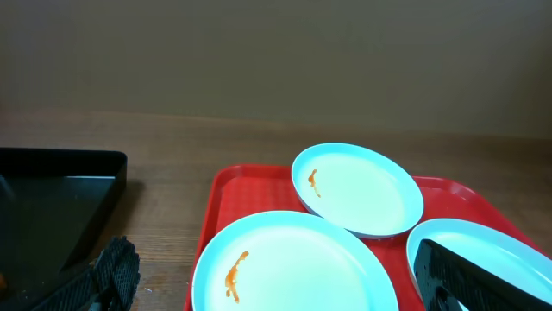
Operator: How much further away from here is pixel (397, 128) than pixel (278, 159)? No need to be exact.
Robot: 0.19 m
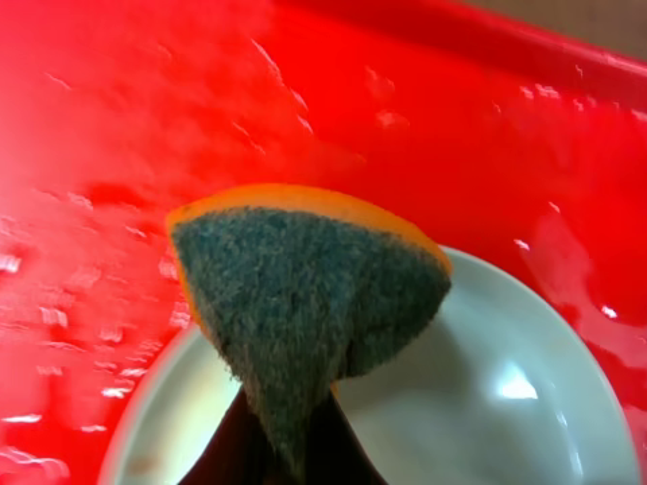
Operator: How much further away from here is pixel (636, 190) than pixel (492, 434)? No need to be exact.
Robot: 0.04 m
